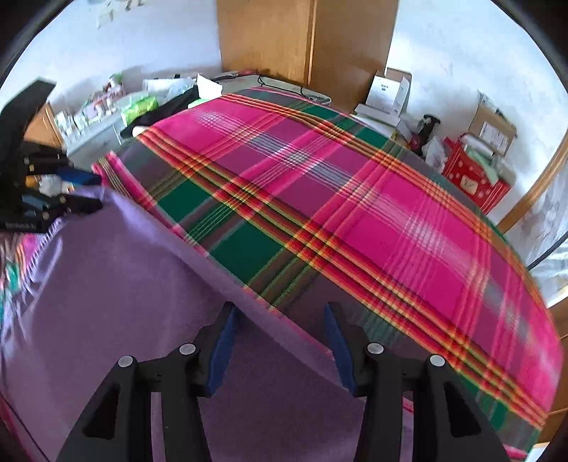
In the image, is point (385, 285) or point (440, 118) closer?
point (385, 285)

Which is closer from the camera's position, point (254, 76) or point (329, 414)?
point (329, 414)

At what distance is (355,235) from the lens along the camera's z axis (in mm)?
159

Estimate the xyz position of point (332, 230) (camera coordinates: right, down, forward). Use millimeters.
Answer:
(37, -14, 161)

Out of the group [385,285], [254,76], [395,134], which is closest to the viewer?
[385,285]

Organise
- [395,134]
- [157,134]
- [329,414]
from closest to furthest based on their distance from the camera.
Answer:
1. [329,414]
2. [157,134]
3. [395,134]

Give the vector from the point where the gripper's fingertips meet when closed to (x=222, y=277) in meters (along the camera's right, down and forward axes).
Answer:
(-0.038, -0.019, 0.002)

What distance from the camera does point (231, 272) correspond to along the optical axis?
14.2 centimetres

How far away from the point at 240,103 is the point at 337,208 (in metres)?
0.23

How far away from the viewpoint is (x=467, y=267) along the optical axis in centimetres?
14.7

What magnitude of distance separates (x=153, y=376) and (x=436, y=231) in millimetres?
227

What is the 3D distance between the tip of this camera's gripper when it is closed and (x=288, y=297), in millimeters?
9

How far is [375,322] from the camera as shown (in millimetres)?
128

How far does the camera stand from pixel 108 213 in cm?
16.0

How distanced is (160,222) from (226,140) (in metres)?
0.12

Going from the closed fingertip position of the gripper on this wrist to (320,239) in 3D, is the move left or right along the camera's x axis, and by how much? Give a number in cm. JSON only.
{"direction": "right", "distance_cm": 2.6}

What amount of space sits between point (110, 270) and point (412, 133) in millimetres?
1256

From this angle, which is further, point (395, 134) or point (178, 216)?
point (395, 134)

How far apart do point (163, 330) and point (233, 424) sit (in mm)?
72

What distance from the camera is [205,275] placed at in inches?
5.20

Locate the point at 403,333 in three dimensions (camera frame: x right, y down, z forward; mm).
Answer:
(82, 57, 123)

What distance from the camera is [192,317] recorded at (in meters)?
0.12

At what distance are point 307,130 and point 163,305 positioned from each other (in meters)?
0.23

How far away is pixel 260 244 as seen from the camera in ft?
0.50

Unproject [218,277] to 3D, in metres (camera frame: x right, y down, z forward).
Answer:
(-0.040, 0.017, 0.130)

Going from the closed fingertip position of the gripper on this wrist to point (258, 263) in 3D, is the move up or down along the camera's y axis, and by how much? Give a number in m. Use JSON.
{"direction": "up", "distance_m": 0.027}

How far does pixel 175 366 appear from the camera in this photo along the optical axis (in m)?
0.07
